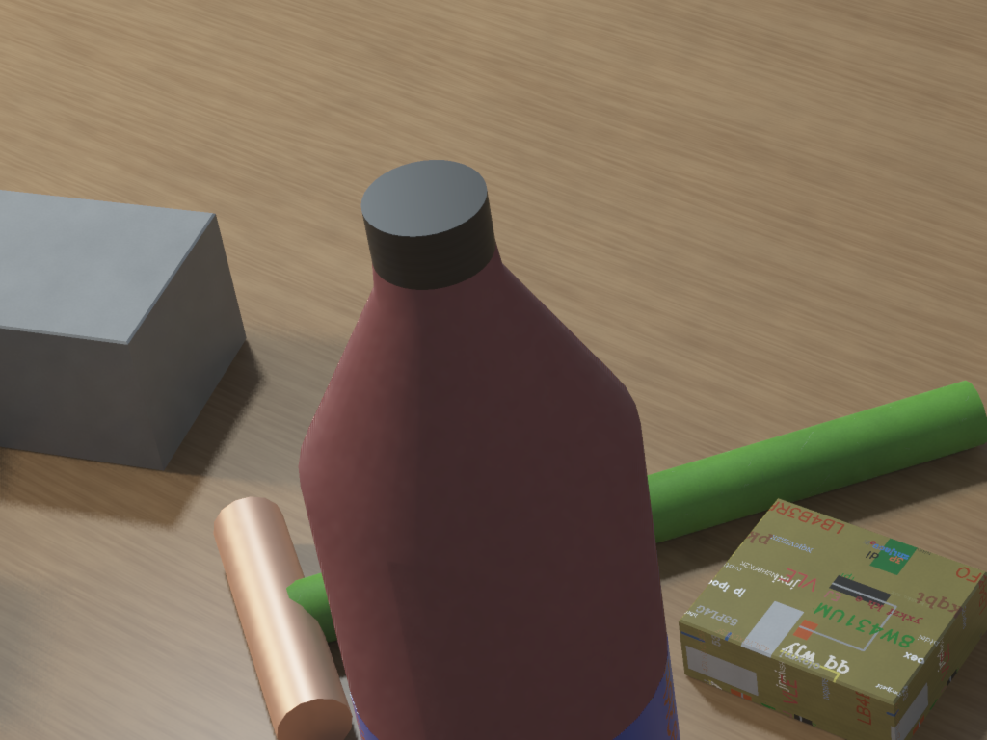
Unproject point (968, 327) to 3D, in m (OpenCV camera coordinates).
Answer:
(0.188, -0.017, 1.025)

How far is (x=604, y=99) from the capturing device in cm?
118.0

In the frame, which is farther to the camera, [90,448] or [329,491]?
[90,448]

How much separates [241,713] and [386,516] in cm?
30.9

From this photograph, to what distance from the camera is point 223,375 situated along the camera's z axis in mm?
1062

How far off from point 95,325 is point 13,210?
0.093 m

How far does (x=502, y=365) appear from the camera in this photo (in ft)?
2.023

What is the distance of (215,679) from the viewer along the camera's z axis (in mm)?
930

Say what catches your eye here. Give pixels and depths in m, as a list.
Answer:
- bottle (481, 497): 0.620 m

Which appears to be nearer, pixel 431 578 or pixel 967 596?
pixel 431 578

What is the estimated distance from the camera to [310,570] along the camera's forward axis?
967mm

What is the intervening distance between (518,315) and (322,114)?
59.6cm

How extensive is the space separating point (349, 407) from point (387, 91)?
0.595 meters

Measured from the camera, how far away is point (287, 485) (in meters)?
1.006

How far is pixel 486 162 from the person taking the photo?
1.155 meters

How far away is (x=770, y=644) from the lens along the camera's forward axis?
2.855 feet

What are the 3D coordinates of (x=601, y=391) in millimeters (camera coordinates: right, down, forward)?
(27, 5, 642)

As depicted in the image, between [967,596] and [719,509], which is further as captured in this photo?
[719,509]
